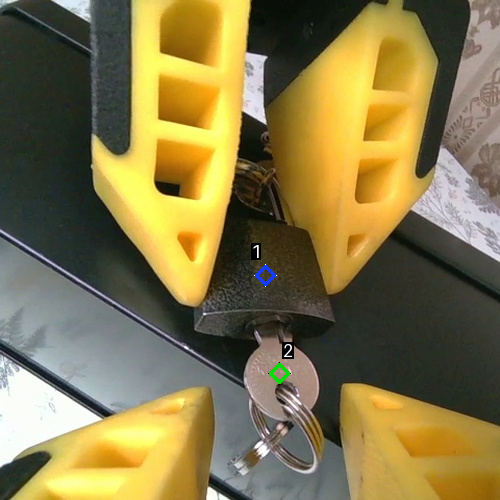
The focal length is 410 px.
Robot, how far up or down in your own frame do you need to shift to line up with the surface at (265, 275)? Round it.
3 cm up
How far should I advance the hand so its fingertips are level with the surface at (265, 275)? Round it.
Roughly 1 cm
